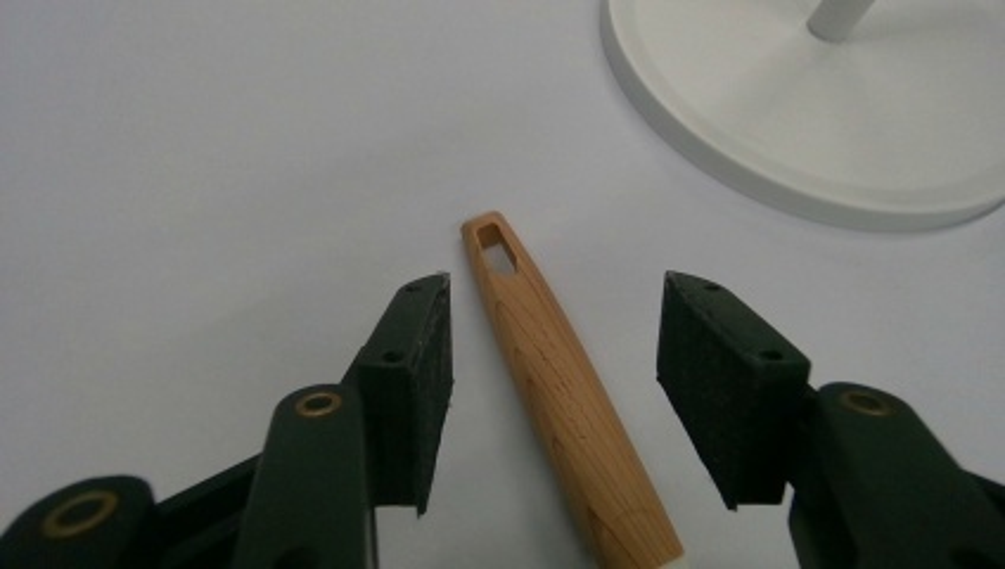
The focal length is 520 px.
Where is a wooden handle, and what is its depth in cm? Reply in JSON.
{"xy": [619, 515], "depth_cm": 12.8}
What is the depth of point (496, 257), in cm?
17.9
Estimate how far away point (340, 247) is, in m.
0.18
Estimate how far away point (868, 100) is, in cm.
22.6
